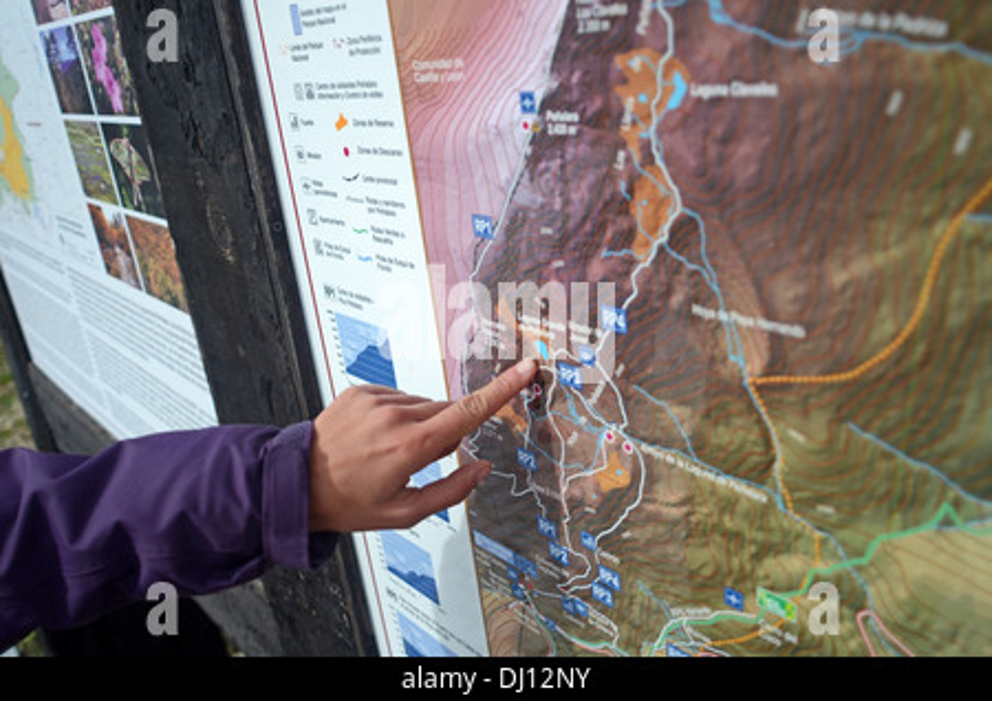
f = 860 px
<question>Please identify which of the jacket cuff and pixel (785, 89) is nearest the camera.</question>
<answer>Closer: pixel (785, 89)</answer>
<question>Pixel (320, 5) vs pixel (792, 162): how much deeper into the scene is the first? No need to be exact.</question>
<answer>Pixel (320, 5) sits 0.22 meters further back.</answer>
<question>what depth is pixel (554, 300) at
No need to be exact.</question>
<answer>0.64 meters.</answer>
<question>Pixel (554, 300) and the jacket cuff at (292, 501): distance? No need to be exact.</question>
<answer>It comes to 0.25 meters.</answer>
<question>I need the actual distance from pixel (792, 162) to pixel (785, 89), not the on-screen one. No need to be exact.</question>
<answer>That's roughly 0.04 meters.</answer>
